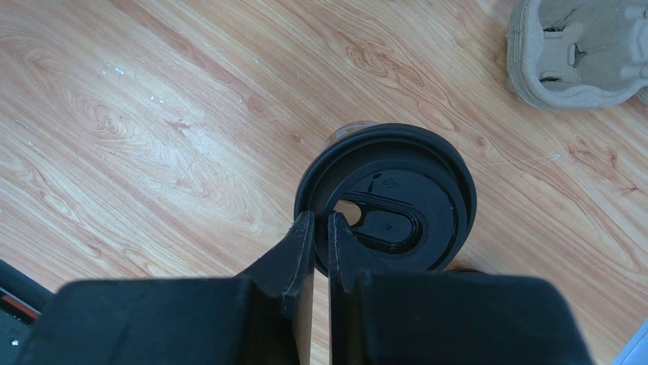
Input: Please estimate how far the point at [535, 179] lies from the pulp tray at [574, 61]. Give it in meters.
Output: 0.115 m
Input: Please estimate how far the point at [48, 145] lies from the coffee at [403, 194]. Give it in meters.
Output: 0.336 m
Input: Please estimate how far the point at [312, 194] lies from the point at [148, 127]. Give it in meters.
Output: 0.228 m
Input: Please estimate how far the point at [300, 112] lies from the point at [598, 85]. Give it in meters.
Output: 0.266 m
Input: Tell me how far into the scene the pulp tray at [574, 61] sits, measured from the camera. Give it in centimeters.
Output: Approximately 30.0 cm.
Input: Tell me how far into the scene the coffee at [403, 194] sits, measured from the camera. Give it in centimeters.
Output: The coffee at [403, 194] sits about 14.5 cm away.
